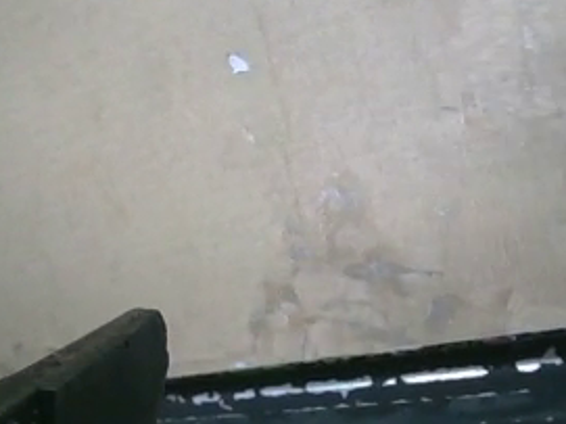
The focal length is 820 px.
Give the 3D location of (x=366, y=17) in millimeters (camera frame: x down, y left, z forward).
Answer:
(-47, -20, 199)

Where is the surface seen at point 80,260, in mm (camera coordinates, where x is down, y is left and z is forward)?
(17, 69, 297)

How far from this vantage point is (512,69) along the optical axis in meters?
0.188

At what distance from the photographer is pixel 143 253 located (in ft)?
0.920

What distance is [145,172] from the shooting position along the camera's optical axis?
0.260 meters

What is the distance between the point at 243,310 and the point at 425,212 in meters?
0.080

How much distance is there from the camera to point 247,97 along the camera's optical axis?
0.228 metres

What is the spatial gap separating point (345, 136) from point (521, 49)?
0.179 ft

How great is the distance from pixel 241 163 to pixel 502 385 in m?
0.099

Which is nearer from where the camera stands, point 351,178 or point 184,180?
point 351,178

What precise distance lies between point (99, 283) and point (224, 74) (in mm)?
106

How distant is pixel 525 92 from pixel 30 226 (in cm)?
18.4

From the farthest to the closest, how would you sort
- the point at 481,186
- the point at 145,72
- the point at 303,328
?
the point at 303,328 → the point at 145,72 → the point at 481,186

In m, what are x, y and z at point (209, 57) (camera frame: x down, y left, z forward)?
(-0.041, 0.019, 0.227)

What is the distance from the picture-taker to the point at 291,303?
0.261 metres

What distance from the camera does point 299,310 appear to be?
261mm

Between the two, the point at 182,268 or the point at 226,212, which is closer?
the point at 226,212

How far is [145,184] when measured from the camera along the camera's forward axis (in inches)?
10.36

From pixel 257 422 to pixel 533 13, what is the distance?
17.8 cm

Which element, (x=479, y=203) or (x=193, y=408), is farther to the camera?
(x=193, y=408)

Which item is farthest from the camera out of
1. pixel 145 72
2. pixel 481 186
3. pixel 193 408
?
pixel 193 408

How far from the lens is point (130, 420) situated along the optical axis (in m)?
0.138

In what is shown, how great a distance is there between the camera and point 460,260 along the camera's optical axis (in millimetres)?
222
